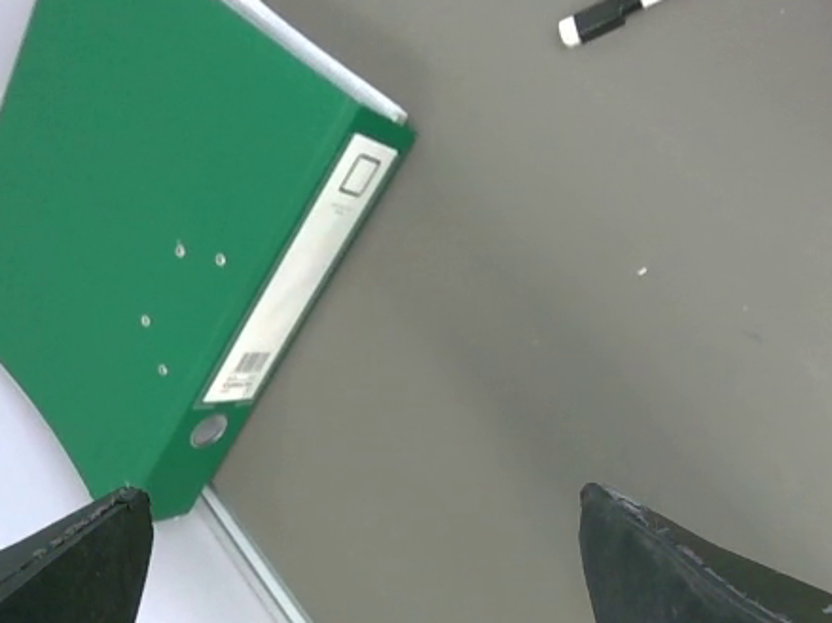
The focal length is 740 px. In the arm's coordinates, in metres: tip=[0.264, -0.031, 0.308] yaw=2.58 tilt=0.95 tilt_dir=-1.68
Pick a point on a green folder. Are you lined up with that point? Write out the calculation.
Green folder: pixel (180, 178)
Spot straight below the gripper: (654, 418)
Error right in the picture ≈ -0.256 m
Error up in the picture ≈ 0.145 m
Picture right, in the arm's axes = (cos(yaw), sin(yaw)) = (cos(2.58), sin(2.58)) = (-0.846, 0.533)
Picture up, in the arm's axes = (-sin(yaw), cos(yaw)) = (-0.533, -0.846)
Move = error right × picture right + error up × picture up = -0.256 × (-0.846, 0.533) + 0.145 × (-0.533, -0.846) = (0.139, -0.259) m
New position = tip + move = (0.264, -0.031) + (0.139, -0.259) = (0.403, -0.290) m
Distance to move = √(0.139² + (-0.259)²) = 0.294 m
Lined up (within 0.02 m)? 0.294 ≥ 0.02, so no
